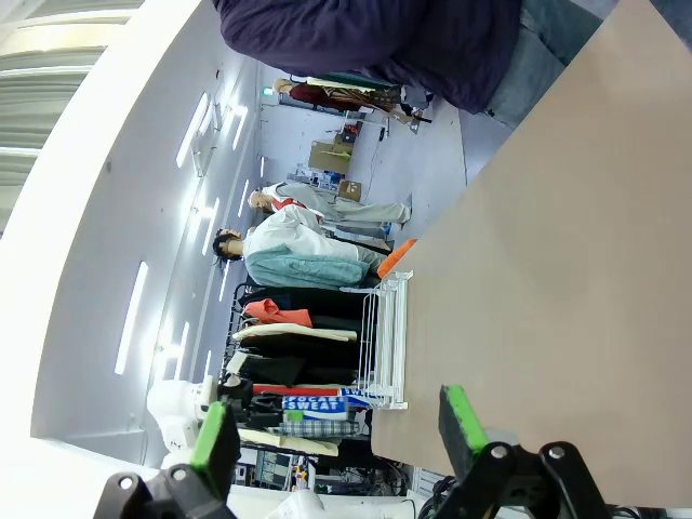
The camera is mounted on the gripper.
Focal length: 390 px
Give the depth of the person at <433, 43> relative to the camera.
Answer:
Roughly 61.5 cm
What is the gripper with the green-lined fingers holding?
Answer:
Nothing
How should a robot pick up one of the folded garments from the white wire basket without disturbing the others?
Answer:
Pinch the garment by one edge and draw it out slowly so the neighbouring items stay in place.
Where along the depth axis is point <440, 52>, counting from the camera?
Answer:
Roughly 62.4 cm
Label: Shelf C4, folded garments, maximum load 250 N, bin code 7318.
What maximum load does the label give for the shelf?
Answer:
The label gives a maximum load of 250 N.
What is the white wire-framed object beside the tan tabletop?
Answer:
A wire basket or rack
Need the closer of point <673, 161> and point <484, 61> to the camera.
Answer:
Point <673, 161>
